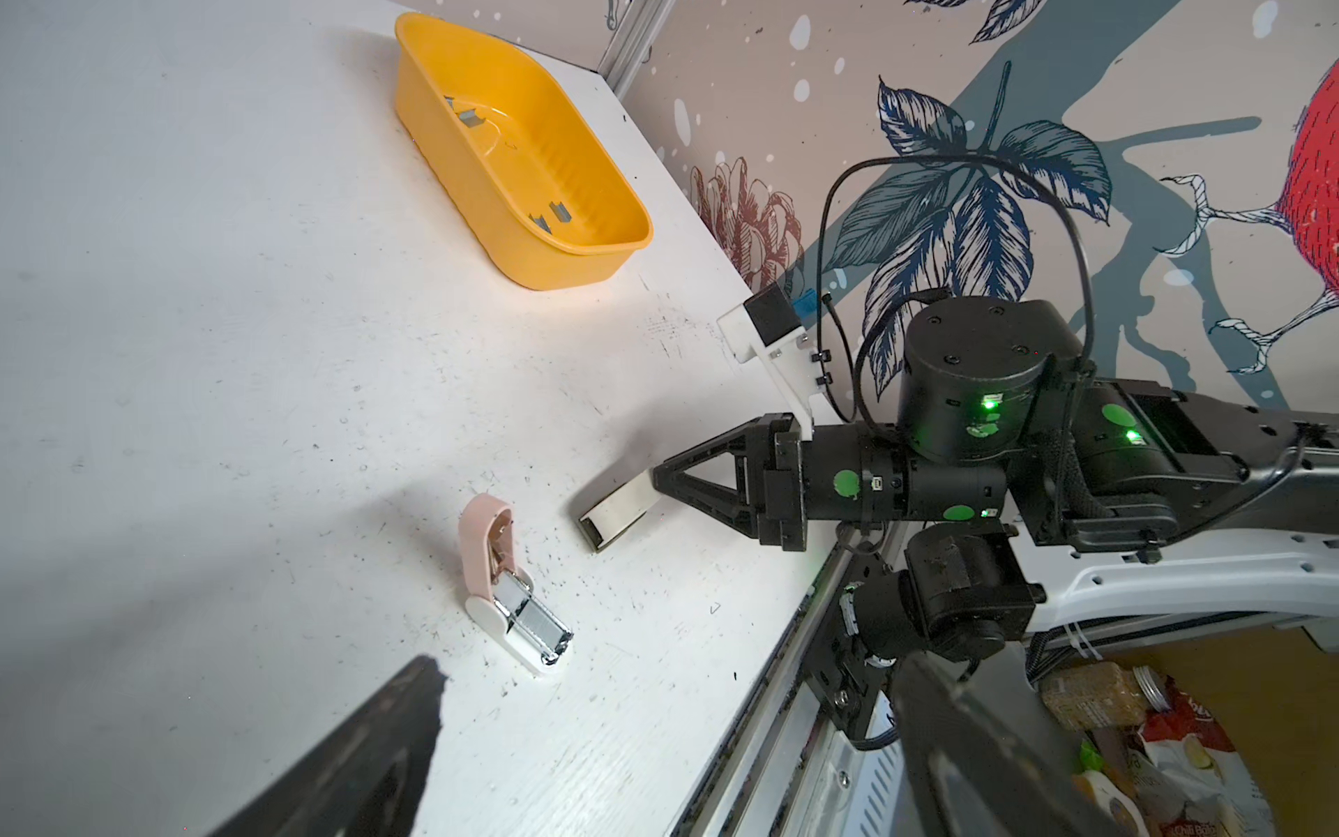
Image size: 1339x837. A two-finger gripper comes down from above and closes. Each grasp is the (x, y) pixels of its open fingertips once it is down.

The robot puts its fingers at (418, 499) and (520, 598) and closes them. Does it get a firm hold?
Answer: Yes

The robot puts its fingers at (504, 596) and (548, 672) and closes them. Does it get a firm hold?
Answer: No

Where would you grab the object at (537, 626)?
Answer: [[428, 537], [524, 540]]

